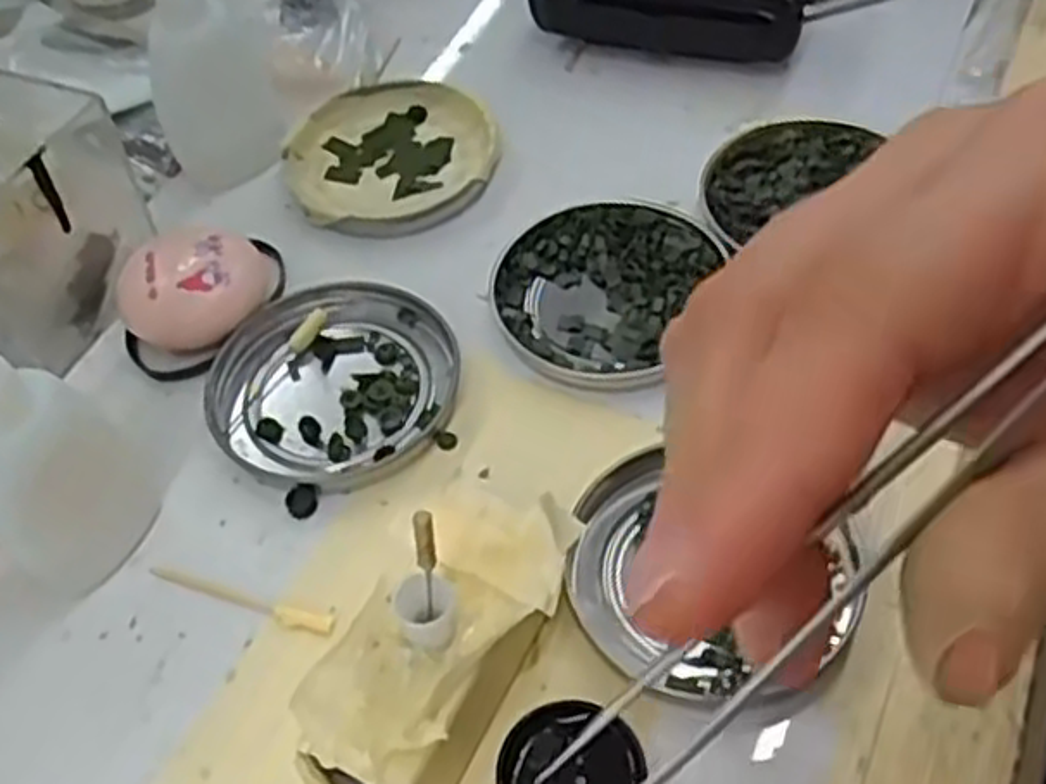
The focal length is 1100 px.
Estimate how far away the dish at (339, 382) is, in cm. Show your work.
Endpoints: (204, 385), (458, 385)
True size ≈ 8.2 cm
Size in pixels = 458 - 204 = 254 px
Distance from the camera = focal length * true size / size in pixels = 1100 * 8.2 / 254 = 35.5 cm
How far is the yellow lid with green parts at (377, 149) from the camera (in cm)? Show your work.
Endpoints: (282, 158), (500, 158)
True size ≈ 8.3 cm
Size in pixels = 500 - 282 = 218 px
Distance from the camera = focal length * true size / size in pixels = 1100 * 8.3 / 218 = 41.9 cm
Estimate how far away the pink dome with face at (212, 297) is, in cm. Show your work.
Endpoints: (117, 286), (285, 286)
True size ≈ 5.7 cm
Size in pixels = 285 - 117 = 168 px
Distance from the camera = focal length * true size / size in pixels = 1100 * 5.7 / 168 = 37.3 cm
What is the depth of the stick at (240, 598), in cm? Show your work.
Endpoints: (150, 572), (334, 624)
True size ≈ 5.4 cm
Size in pixels = sqrt((334 - 150)^2 + (624 - 572)^2) = 191 px
Distance from the camera = focal length * true size / size in pixels = 1100 * 5.4 / 191 = 31.1 cm
